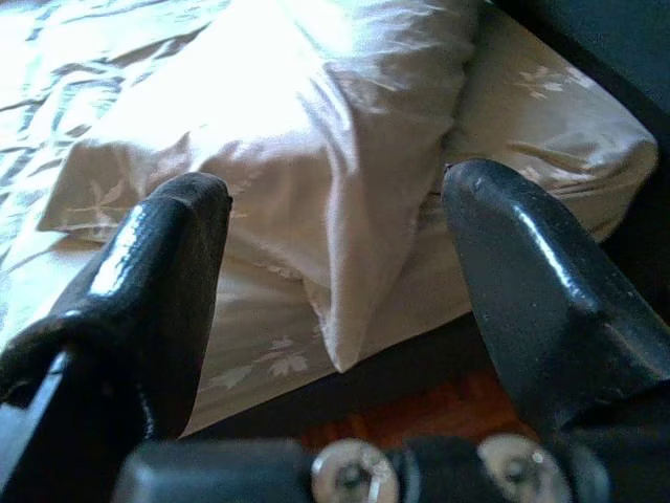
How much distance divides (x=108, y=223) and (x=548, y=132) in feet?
1.721

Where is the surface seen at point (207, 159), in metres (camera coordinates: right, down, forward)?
(-0.113, -0.082, 0.380)

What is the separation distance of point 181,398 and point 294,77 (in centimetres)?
38.9

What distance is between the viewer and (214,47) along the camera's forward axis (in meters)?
0.517

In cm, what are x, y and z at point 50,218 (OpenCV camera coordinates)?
(-32.5, -3.6, 48.0)

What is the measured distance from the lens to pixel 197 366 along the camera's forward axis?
0.258ft

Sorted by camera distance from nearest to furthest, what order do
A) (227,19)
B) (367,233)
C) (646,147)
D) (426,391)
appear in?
(367,233) < (646,147) < (227,19) < (426,391)

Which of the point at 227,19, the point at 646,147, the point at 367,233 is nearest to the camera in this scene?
the point at 367,233

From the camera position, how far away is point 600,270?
5.8cm

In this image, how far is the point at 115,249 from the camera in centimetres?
6.1

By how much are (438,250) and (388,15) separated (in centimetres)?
27.3

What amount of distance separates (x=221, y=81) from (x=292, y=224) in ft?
0.654

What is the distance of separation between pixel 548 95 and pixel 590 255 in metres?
0.568

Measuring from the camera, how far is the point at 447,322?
53.8 centimetres

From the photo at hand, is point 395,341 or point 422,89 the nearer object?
point 422,89

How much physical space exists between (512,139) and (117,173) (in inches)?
17.72

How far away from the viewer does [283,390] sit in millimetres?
553

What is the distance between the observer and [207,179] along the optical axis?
0.288 ft

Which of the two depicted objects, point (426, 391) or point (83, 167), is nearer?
point (83, 167)

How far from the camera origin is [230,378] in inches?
19.13

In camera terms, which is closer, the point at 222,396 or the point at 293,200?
the point at 293,200

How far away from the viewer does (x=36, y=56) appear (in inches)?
30.74

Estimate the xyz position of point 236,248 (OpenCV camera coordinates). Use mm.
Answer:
(-96, -1, 417)
